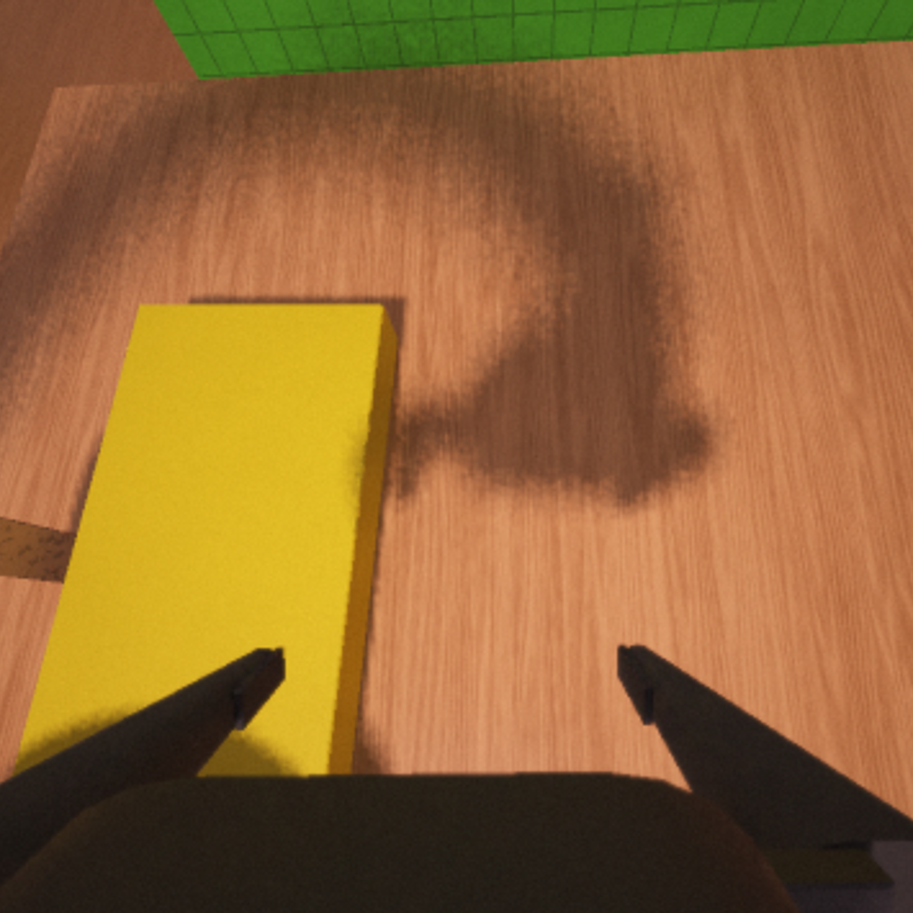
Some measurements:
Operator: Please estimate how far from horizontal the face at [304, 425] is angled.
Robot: approx. 0°
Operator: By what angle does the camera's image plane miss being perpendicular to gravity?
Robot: approx. 21°
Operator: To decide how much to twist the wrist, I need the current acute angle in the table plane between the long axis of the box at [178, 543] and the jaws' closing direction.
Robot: approx. 87°
